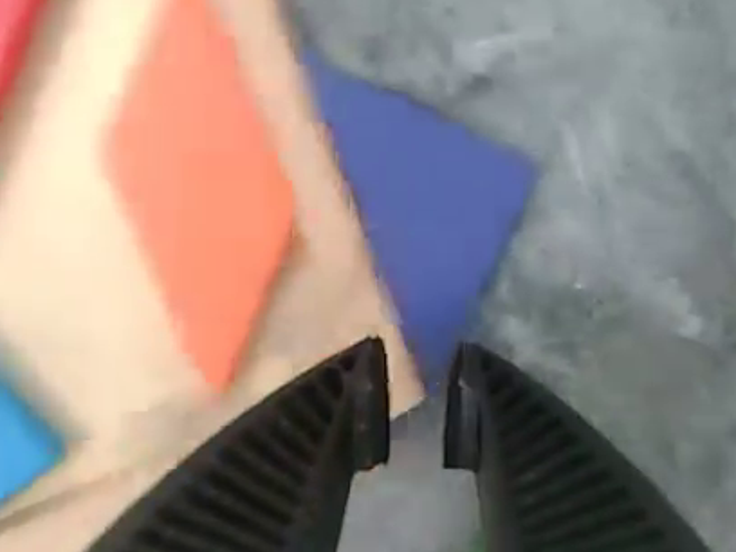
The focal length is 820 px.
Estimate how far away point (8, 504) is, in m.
0.157
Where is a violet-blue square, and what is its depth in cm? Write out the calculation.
Position in the image: (419, 211)
Edge pixels: (362, 223), (529, 164)
Apparent span = √((529 - 362)² + (223 - 164)²) = 177 px
Real span ≈ 3.4 cm
Distance from the camera = focal length × real span / apparent span = 820 × 3.4 / 177 = 15.8 cm
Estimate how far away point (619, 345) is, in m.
0.177
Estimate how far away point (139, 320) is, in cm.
15.5
